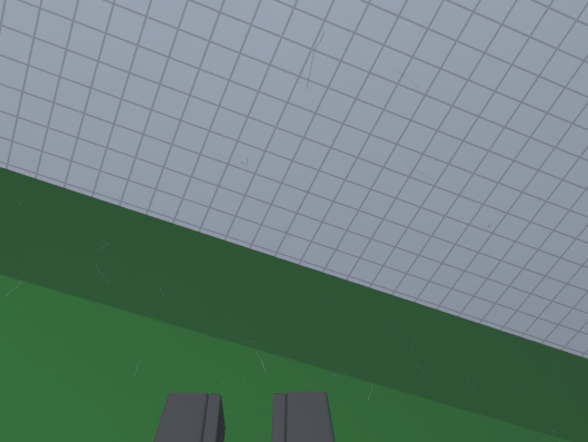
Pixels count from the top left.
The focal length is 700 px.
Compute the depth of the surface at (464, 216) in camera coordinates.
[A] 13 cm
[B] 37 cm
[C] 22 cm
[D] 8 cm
[B]
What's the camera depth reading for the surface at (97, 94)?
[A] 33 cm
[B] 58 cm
[A]
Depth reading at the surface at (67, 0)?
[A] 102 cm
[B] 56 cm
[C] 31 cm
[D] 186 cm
[C]
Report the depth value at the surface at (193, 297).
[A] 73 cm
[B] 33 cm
[A]
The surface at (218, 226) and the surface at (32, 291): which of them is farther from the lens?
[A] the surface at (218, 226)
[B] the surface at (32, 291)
[B]
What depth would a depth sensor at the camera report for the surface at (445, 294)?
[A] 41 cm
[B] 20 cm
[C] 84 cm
[A]
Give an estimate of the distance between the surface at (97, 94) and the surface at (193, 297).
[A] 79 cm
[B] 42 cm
[B]
